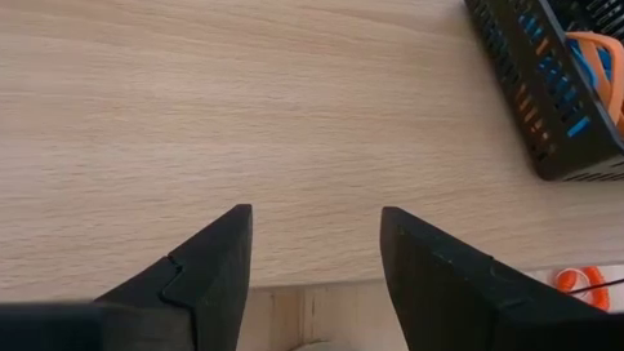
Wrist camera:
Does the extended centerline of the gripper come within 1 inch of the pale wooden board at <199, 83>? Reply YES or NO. NO
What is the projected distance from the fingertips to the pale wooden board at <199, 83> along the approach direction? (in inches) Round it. Roughly 4 inches.
